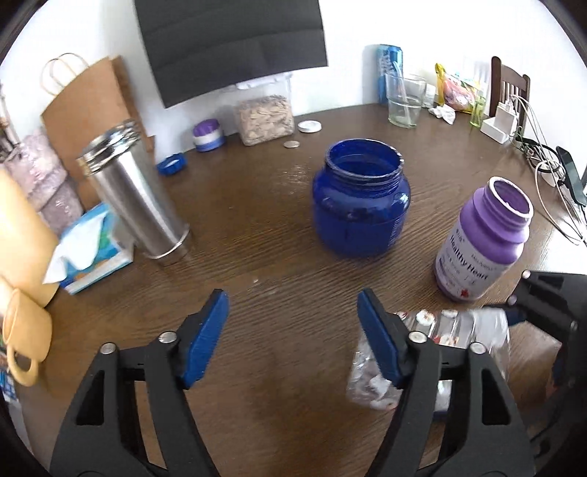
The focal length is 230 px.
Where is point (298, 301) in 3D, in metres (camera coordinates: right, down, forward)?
(0.006, 0.056, 0.181)

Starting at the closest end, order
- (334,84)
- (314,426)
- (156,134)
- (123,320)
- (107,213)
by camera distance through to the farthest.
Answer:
(314,426) → (123,320) → (107,213) → (156,134) → (334,84)

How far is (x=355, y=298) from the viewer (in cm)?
17.6

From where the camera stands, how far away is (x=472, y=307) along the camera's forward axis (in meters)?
0.146

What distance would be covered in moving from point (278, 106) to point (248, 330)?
1.097 feet

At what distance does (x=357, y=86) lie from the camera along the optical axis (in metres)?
0.439

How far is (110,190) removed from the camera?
14.7 centimetres

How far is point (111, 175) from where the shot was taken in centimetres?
13.9

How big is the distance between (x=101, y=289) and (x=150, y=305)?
101 millimetres

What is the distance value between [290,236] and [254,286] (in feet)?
0.209

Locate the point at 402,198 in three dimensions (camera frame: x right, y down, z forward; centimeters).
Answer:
(8.8, -2.7, 16.2)

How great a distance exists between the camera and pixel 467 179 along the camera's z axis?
0.259 m

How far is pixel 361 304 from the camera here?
105mm

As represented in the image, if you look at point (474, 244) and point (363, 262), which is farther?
point (363, 262)

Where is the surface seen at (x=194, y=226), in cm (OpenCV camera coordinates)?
(-11.6, -0.8, 25.6)

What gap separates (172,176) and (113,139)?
0.230m

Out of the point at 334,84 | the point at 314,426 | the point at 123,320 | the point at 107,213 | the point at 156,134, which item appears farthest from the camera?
the point at 334,84

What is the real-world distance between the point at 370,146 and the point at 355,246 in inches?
3.52

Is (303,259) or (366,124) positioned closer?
(303,259)

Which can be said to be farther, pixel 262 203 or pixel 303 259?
pixel 262 203

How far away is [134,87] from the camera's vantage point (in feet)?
0.908

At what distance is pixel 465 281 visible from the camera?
0.134 m

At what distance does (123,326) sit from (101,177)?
150 millimetres
